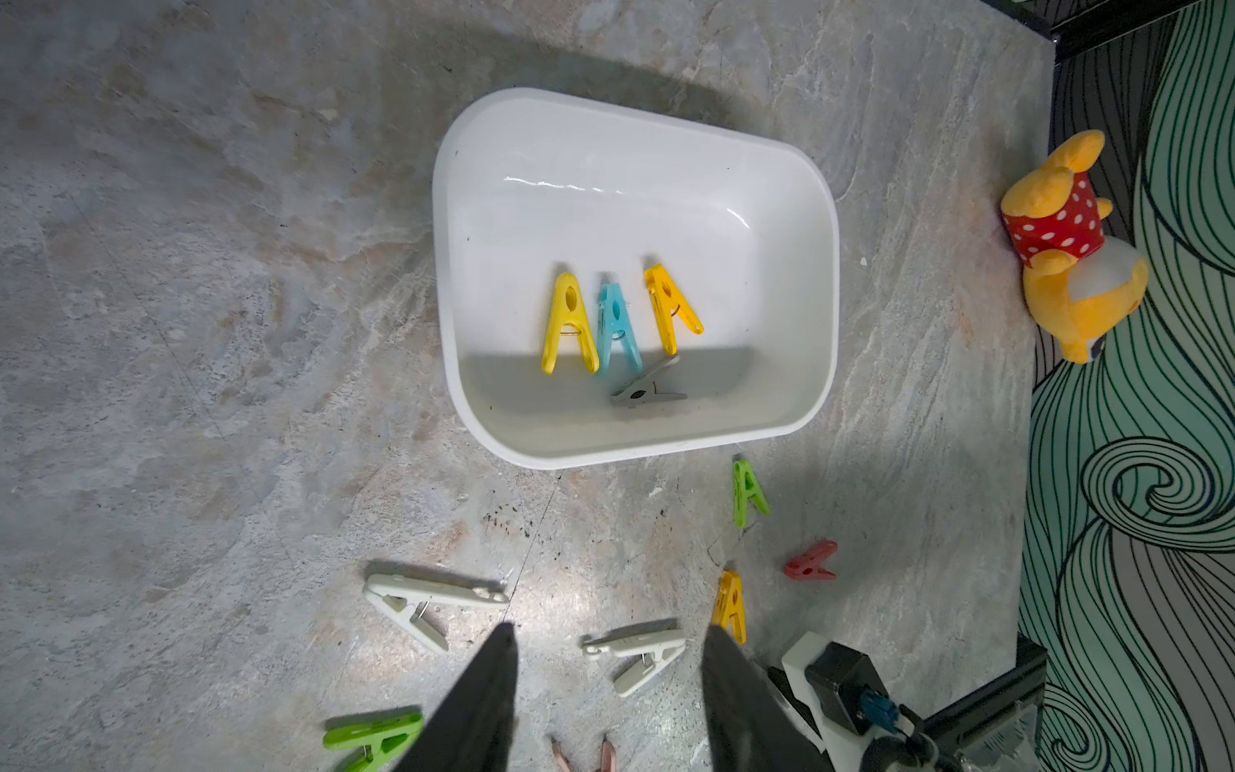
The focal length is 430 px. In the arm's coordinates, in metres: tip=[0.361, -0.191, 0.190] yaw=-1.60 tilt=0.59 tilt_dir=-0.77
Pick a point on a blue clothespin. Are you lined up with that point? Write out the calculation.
Blue clothespin: at (615, 323)
Spot straight below the gripper: (484, 470)
Error right in the image ≈ 0.082 m
Error up in the image ≈ 0.085 m
Image right, in the arm's axes = (cos(yaw), sin(yaw)) = (cos(-1.60), sin(-1.60)) = (-0.029, -1.000)
Image up, in the arm's axes = (-sin(yaw), cos(yaw)) = (1.000, -0.029)
Move = error right * image right + error up * image up = 0.082 * (-0.029, -1.000) + 0.085 * (1.000, -0.029) = (0.083, -0.084) m
New position = tip + move = (0.361, -0.191) + (0.083, -0.084) = (0.444, -0.275) m
Distance to move = sqrt(0.083^2 + (-0.084)^2) = 0.118 m
Lined up (within 0.02 m)? 0.118 >= 0.02, so no
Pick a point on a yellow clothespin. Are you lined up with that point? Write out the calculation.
Yellow clothespin: at (671, 303)
Spot straight below the gripper: (484, 470)
Error right in the image ≈ 0.123 m
Error up in the image ≈ 0.100 m
Image right, in the arm's axes = (cos(yaw), sin(yaw)) = (cos(-1.60), sin(-1.60)) = (-0.029, -1.000)
Image up, in the arm's axes = (-sin(yaw), cos(yaw)) = (1.000, -0.029)
Move = error right * image right + error up * image up = 0.123 * (-0.029, -1.000) + 0.100 * (1.000, -0.029) = (0.096, -0.126) m
New position = tip + move = (0.361, -0.191) + (0.096, -0.126) = (0.457, -0.317) m
Distance to move = sqrt(0.096^2 + (-0.126)^2) = 0.158 m
Lined up (within 0.02 m)? 0.158 >= 0.02, so no
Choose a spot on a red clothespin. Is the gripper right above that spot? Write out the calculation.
Red clothespin: at (804, 569)
Spot straight below the gripper: (484, 470)
Error right in the image ≈ 0.265 m
Error up in the image ≈ -0.102 m
Image right, in the arm's axes = (cos(yaw), sin(yaw)) = (cos(-1.60), sin(-1.60)) = (-0.029, -1.000)
Image up, in the arm's axes = (-sin(yaw), cos(yaw)) = (1.000, -0.029)
Move = error right * image right + error up * image up = 0.265 * (-0.029, -1.000) + (-0.102) * (1.000, -0.029) = (-0.110, -0.262) m
New position = tip + move = (0.361, -0.191) + (-0.110, -0.262) = (0.251, -0.453) m
Distance to move = sqrt((-0.110)^2 + (-0.262)^2) = 0.284 m
Lined up (within 0.02 m)? 0.284 >= 0.02, so no
